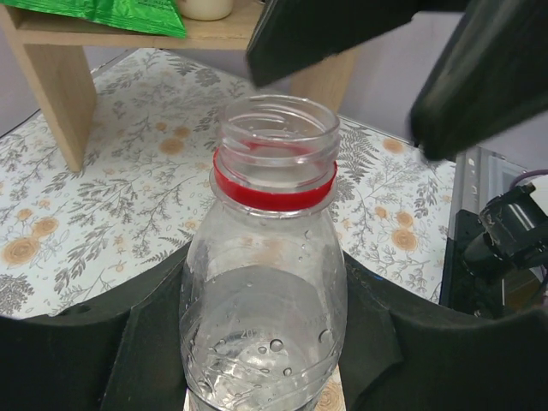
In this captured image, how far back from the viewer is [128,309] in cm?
7.5

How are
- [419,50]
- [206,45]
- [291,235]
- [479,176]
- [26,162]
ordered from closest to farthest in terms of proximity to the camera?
[291,235] → [206,45] → [26,162] → [419,50] → [479,176]

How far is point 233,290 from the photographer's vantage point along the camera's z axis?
0.09 m

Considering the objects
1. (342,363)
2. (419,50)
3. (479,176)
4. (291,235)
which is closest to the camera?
(291,235)

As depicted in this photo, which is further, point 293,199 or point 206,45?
point 206,45

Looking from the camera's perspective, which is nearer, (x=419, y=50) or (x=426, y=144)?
(x=426, y=144)

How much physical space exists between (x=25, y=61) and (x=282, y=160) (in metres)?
0.43

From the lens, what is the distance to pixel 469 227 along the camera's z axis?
53.6 centimetres

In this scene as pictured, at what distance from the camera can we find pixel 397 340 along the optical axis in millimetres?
64

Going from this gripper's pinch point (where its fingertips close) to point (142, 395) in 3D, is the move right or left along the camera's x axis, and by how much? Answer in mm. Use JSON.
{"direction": "left", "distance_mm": 28}

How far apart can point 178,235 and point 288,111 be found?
411 millimetres

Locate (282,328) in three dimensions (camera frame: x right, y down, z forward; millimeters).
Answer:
(4, 31, 87)

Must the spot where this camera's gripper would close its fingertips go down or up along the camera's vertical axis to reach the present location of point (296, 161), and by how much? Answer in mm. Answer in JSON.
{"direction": "up", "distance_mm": 28}

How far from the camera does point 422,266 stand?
19.18 inches

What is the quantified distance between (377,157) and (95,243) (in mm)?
486

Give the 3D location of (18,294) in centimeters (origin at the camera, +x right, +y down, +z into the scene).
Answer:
(-29.2, 10.1, 38.9)

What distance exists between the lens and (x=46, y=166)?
1.665ft

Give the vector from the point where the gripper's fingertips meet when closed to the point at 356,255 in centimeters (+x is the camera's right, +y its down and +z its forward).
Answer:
(13.0, 5.0, 33.5)

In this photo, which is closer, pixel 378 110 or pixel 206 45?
pixel 206 45

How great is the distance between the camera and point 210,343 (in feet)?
0.30

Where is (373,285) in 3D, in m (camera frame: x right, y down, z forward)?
(0.030, 0.022, 0.094)

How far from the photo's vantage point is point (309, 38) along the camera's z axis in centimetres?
10.9

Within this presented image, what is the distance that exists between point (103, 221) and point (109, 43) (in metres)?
0.23

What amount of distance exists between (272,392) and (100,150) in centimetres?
54.3

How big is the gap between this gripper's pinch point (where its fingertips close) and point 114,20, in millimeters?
329

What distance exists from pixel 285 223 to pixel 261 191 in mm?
12

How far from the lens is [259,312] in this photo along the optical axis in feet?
0.28
